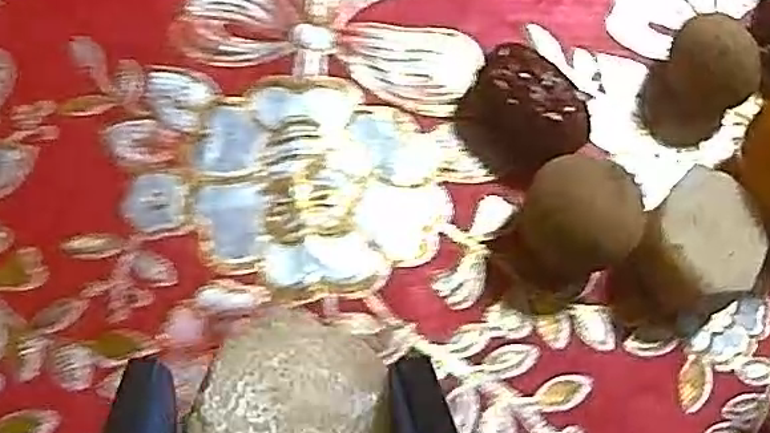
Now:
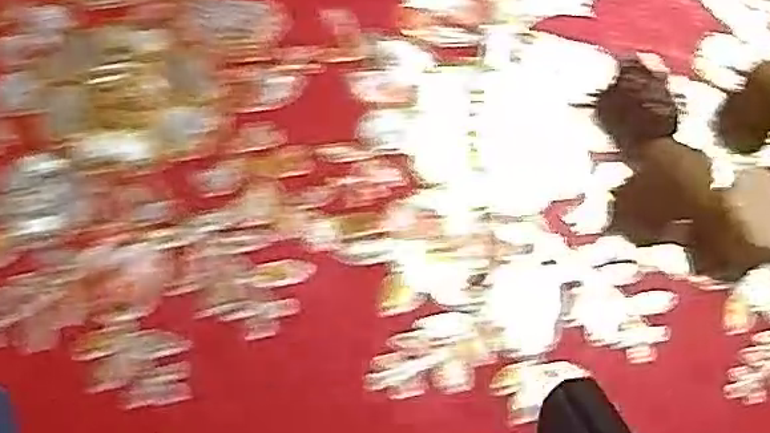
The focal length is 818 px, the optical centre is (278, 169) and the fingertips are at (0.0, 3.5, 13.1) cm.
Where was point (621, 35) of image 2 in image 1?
[490, 7]
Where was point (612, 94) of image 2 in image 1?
[476, 98]
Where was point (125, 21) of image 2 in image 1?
out of view
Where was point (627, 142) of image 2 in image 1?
[505, 165]
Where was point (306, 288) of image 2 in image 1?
out of view
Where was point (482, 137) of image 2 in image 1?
[292, 191]
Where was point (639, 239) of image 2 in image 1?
[534, 306]
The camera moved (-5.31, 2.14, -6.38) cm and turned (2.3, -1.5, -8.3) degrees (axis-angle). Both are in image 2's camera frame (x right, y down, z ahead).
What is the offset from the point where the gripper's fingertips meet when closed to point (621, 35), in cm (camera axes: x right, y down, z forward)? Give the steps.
In image 1: (490, 7)
Lens distortion: too large to triangulate
Depth ≈ 25.5 cm
Right of the camera ≈ 11.5 cm
Down from the camera ≈ -4.5 cm
From the fingertips = (right, down, depth) - fingertips = (11.5, -4.5, 25.5) - (0.0, 3.5, 13.1) = (11.5, -8.0, 12.4) cm
Is that point where the fingertips would close? no
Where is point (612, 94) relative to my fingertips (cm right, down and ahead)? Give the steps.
In image 1: (476, 98)
Lens distortion: too large to triangulate
Depth ≈ 23.5 cm
Right of the camera ≈ 10.2 cm
Down from the camera ≈ -2.3 cm
From the fingertips = (right, down, depth) - fingertips = (10.2, -2.3, 23.5) - (0.0, 3.5, 13.1) = (10.2, -5.8, 10.4) cm
Is that point where the fingertips would close? no
